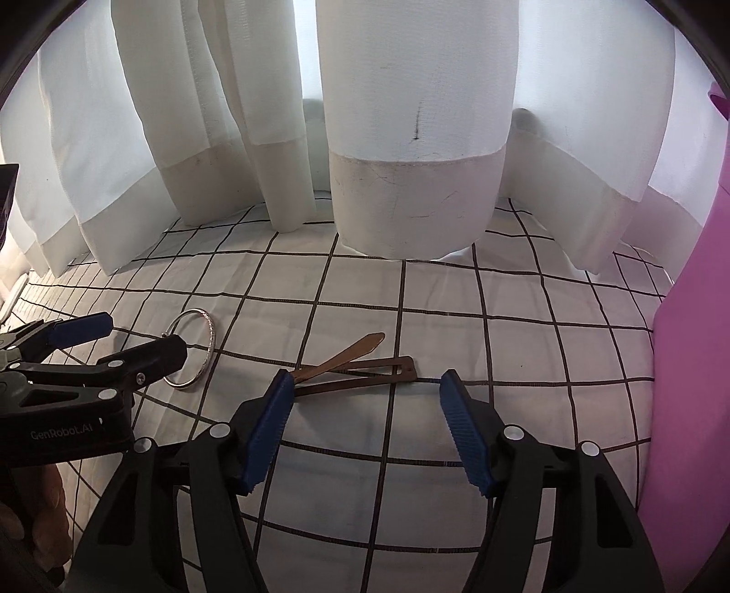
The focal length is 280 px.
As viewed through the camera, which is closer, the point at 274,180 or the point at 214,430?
the point at 214,430

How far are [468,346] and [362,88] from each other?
0.428 feet

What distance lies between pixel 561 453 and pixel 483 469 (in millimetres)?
26

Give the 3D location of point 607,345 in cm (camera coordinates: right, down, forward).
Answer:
(14.6, 2.1, 12.5)

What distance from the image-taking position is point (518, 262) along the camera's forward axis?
16.8 centimetres

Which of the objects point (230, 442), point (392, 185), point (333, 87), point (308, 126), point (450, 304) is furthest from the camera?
point (308, 126)

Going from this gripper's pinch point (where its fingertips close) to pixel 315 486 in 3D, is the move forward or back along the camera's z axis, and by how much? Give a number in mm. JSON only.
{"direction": "back", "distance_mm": 31}

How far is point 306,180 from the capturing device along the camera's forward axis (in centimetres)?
17.9

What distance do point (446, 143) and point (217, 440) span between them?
0.145 m

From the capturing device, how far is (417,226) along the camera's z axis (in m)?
0.148

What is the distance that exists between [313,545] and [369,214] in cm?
16.1

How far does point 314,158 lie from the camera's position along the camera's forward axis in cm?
20.9

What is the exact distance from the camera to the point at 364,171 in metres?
0.124

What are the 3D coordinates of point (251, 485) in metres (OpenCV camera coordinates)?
(-0.030, 0.045, 0.058)

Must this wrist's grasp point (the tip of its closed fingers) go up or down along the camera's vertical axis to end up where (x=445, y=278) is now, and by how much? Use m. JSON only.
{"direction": "up", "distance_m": 0.056}

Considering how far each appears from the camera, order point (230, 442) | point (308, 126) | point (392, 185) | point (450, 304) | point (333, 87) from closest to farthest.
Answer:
point (230, 442) < point (333, 87) < point (392, 185) < point (450, 304) < point (308, 126)

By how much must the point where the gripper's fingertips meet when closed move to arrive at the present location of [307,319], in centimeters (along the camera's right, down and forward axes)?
(-3.4, -3.2, 2.1)

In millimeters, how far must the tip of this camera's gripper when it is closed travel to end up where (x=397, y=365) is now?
17

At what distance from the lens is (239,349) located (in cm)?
14.0

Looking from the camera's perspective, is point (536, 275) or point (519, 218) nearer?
point (536, 275)

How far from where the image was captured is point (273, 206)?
184mm

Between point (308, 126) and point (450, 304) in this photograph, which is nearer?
point (450, 304)

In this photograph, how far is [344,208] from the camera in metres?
0.154

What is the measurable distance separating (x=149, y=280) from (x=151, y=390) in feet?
0.354

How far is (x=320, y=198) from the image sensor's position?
0.749 ft

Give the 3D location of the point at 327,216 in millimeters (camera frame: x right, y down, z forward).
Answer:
(-31, -74, 209)

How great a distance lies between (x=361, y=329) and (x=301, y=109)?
13.9cm
